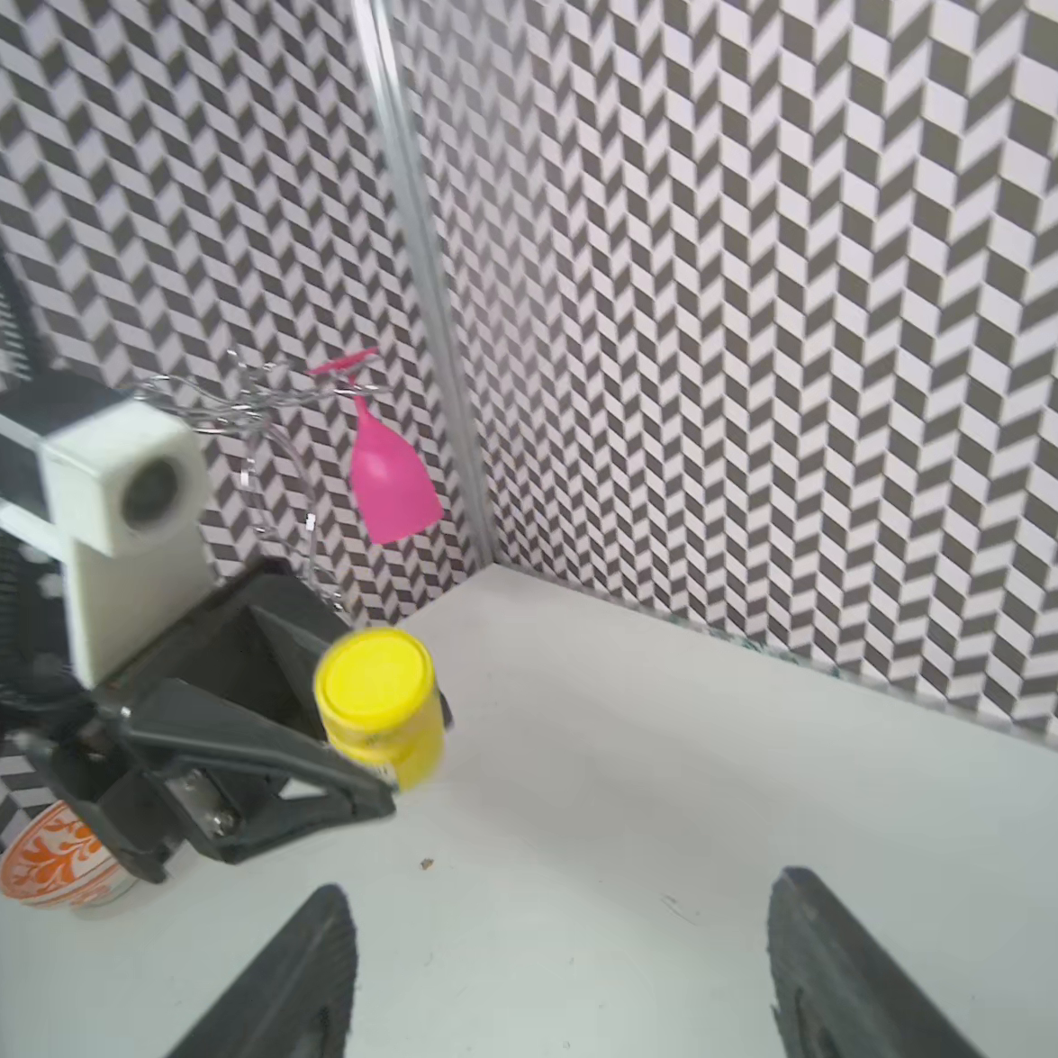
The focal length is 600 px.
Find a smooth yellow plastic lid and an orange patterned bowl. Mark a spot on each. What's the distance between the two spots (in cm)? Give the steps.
Smooth yellow plastic lid: pixel (375, 681), depth ≈ 16.9 cm
Orange patterned bowl: pixel (56, 864), depth ≈ 49.7 cm
Difference across the image ≈ 39.9 cm
Depth difference = 49.7 − 16.9 = 32.8 cm
Total distance = √(difference across the image² + depth difference²) = √(39.9² + 32.8²) = 51.7 cm
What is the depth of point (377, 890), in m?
0.474
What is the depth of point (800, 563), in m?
0.575
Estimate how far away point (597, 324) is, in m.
0.626
